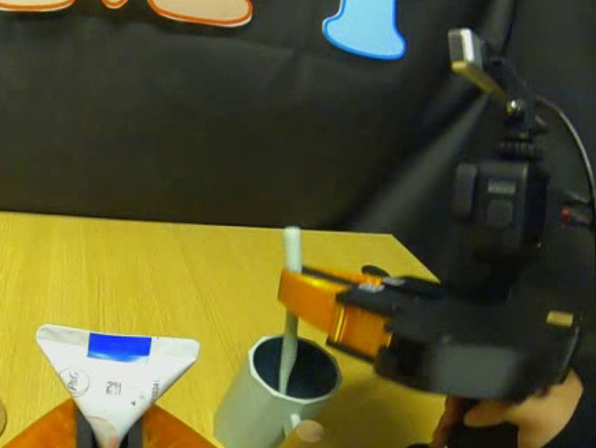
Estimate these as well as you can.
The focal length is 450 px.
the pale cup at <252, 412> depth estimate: 26.6 cm
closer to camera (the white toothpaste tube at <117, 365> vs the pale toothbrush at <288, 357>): the white toothpaste tube
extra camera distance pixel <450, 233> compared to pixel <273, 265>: 26.3 cm
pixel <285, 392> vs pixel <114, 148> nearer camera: pixel <285, 392>
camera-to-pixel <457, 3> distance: 72.5 cm
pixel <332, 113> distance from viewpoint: 68.6 cm
